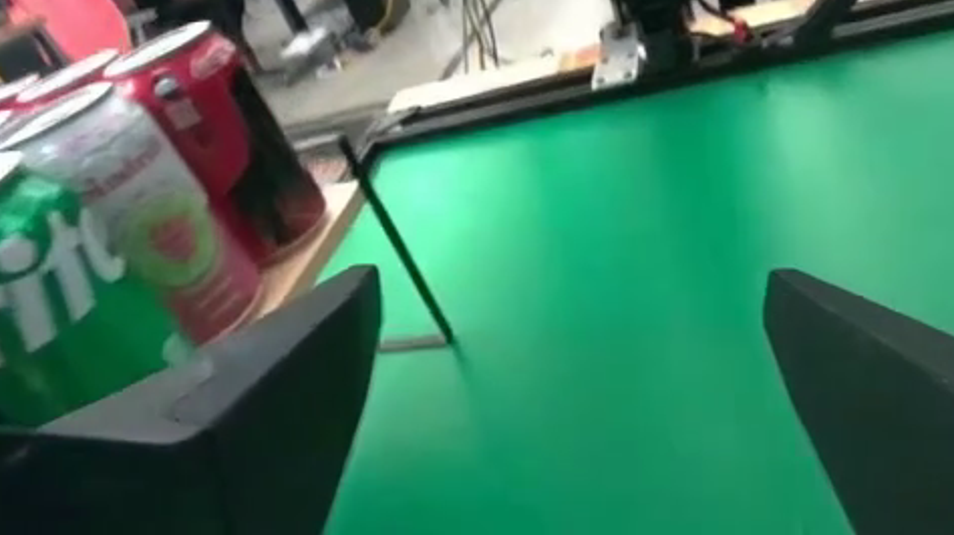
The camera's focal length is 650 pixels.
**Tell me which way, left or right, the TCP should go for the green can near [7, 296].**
Left.

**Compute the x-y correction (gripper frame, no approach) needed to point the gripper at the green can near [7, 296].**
6.7 inches left, then 1.9 inches down.

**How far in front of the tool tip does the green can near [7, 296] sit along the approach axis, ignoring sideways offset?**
3.2 inches.

